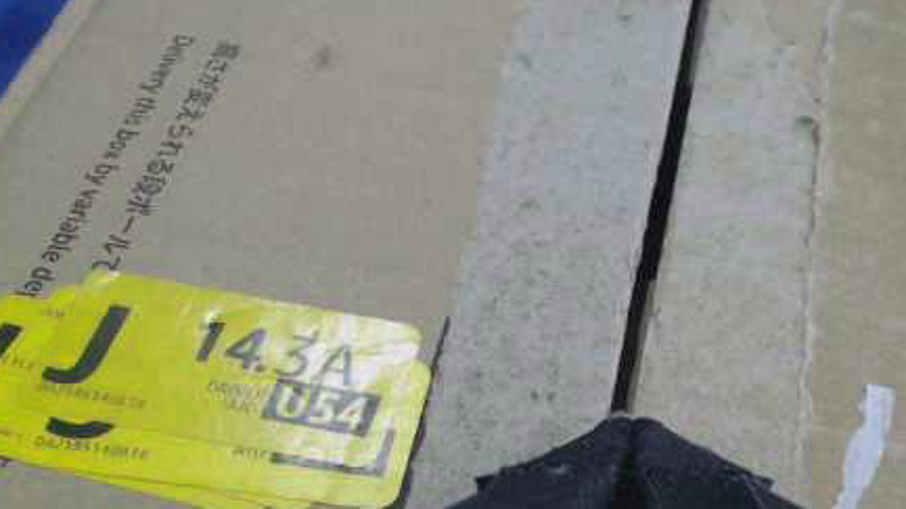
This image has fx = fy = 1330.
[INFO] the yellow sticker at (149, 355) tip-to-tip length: 55 mm
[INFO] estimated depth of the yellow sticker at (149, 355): 193 mm
